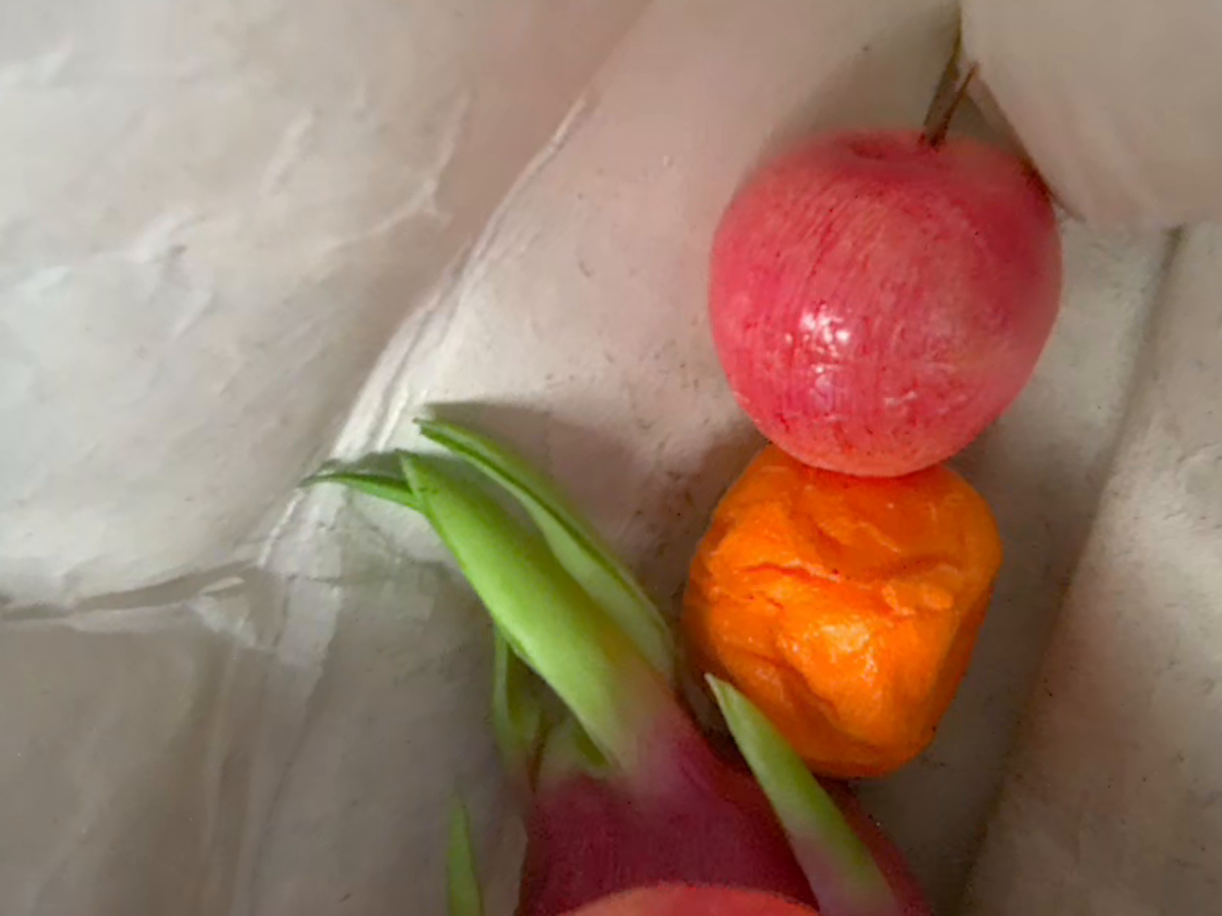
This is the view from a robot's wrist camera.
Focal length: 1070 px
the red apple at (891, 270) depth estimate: 18.2 cm
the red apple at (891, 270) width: 6.2 cm
